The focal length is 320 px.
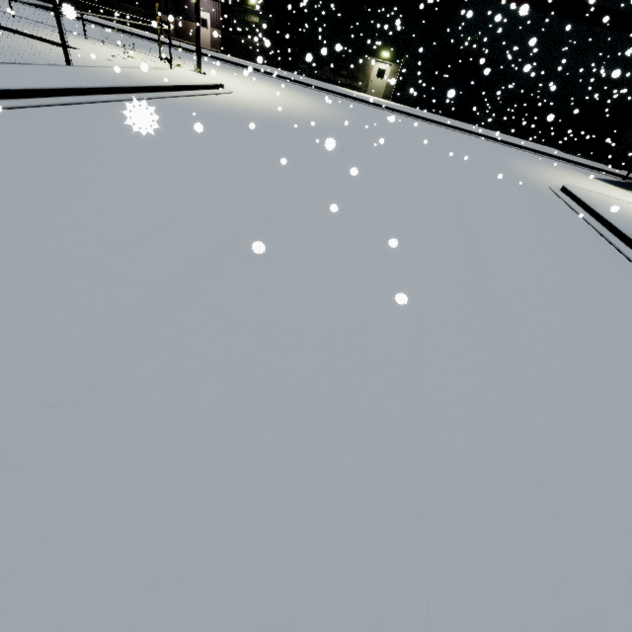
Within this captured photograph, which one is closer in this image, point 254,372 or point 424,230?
point 254,372

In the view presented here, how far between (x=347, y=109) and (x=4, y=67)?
15953mm

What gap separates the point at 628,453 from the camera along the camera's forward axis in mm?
3111

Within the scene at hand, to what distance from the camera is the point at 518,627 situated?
6.22ft

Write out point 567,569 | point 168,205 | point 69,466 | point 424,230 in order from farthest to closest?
point 424,230
point 168,205
point 567,569
point 69,466

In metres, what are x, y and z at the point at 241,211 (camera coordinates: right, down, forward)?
(-1.27, -1.77, 5.38)

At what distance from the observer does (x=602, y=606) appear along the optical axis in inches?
81.4

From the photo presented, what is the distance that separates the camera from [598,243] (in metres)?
8.62

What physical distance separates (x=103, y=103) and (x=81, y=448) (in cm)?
1035

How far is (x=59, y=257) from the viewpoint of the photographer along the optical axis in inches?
139

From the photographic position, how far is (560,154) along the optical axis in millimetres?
23422

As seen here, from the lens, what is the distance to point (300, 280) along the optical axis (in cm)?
418

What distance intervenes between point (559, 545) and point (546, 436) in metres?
1.01

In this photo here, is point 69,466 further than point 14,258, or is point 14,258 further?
point 14,258

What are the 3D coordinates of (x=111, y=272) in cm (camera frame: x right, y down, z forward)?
(-228, -49, 352)

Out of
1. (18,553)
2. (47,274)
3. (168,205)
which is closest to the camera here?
(18,553)

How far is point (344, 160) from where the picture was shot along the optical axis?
955 cm

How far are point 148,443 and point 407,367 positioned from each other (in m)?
2.46

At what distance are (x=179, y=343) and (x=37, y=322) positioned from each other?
47.9 inches

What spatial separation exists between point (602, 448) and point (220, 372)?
12.3ft

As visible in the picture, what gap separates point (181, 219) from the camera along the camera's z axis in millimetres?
4719

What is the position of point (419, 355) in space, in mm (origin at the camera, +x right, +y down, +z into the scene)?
(1161, 450, 3557)

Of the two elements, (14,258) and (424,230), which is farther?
(424,230)
